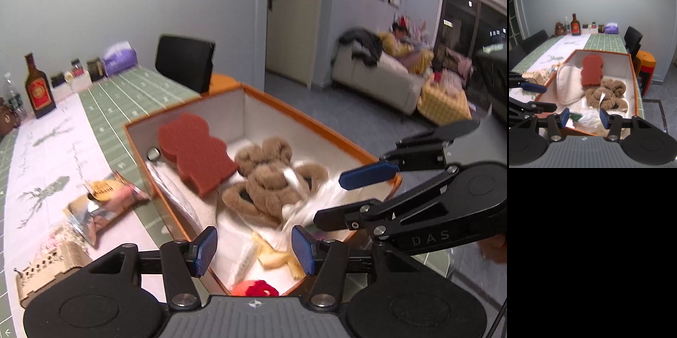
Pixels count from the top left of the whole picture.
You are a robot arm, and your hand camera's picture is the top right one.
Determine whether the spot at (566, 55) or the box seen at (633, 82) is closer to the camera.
The box seen at (633, 82).
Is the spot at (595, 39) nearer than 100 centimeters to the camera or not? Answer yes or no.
Yes.
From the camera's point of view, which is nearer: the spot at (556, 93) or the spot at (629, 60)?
The spot at (556, 93).
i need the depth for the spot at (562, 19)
92.5 centimeters.
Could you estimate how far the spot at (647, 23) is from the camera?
82.6 centimeters.
